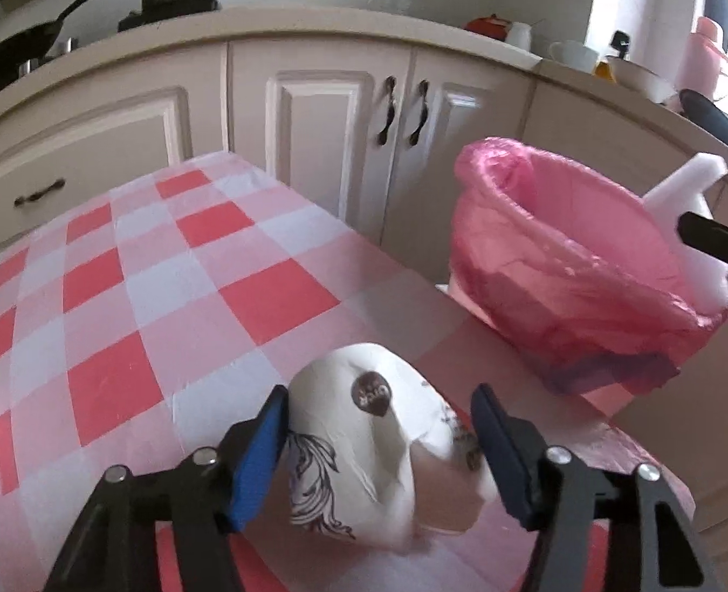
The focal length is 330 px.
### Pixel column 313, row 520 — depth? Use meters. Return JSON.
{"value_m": 0.079}

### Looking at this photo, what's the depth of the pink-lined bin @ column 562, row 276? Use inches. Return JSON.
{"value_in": 5.5}

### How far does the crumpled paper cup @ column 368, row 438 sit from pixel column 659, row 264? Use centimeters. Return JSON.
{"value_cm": 32.9}

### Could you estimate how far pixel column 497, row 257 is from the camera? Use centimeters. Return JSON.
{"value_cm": 17.6}

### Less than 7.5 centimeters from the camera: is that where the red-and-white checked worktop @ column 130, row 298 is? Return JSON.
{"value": false}

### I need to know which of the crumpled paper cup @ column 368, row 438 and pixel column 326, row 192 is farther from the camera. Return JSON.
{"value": "pixel column 326, row 192"}

